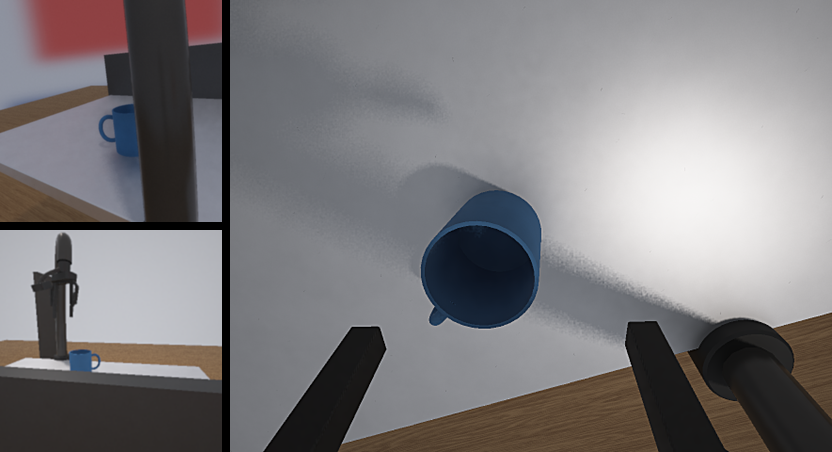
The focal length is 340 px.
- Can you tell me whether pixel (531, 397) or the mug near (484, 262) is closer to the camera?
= mug near (484, 262)
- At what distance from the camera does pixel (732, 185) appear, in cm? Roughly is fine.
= 31
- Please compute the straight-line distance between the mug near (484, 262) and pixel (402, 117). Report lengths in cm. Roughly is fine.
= 15
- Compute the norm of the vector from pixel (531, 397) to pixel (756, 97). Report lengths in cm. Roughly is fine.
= 126
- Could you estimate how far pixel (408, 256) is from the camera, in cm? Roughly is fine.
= 35
